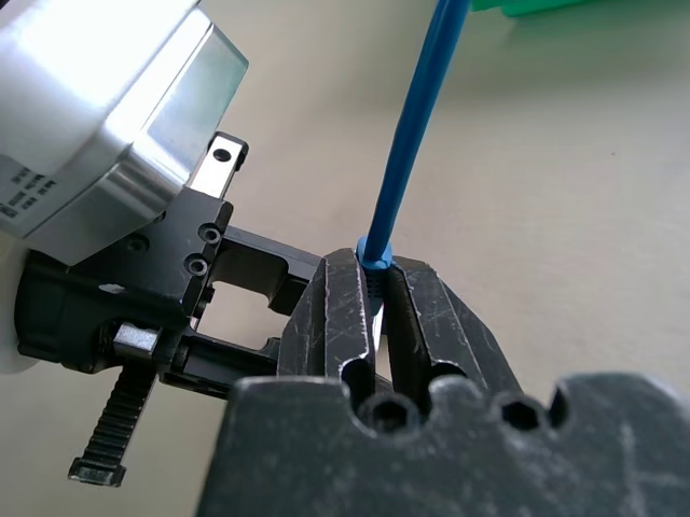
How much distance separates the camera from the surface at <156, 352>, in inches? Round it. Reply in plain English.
The distance from the camera to the surface at <156, 352> is 4 inches.
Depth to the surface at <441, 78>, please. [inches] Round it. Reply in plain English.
By my estimate, the surface at <441, 78> is 3 inches from the camera.
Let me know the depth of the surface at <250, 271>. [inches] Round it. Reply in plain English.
By my estimate, the surface at <250, 271> is 5 inches from the camera.
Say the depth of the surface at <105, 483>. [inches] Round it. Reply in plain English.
The range from the camera to the surface at <105, 483> is 4 inches.
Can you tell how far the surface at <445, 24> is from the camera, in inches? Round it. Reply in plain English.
From where the picture was taken, the surface at <445, 24> is about 3 inches away.
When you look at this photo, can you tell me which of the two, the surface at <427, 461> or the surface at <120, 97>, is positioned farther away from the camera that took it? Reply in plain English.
Measured from the camera, the farther of the surface at <427, 461> and the surface at <120, 97> is the surface at <120, 97>.
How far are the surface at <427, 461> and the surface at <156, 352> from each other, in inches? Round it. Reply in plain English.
A string stretched from the surface at <427, 461> to the surface at <156, 352> would measure 3 inches.
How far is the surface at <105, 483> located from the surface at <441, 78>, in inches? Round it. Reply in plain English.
The real-world distance between the surface at <105, 483> and the surface at <441, 78> is approximately 5 inches.
